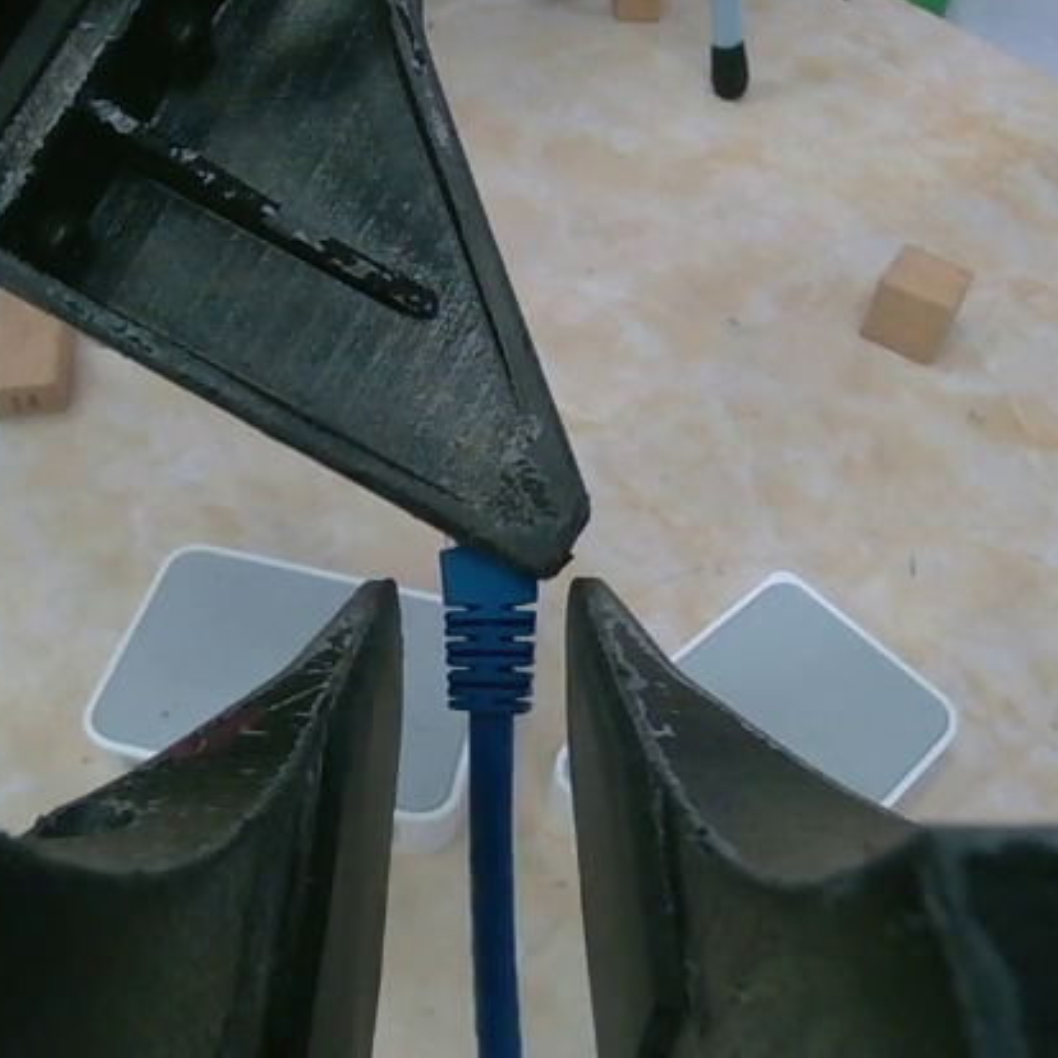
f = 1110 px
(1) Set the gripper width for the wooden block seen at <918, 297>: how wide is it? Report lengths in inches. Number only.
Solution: 1.2
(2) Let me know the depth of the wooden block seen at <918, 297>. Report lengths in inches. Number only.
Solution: 16.8
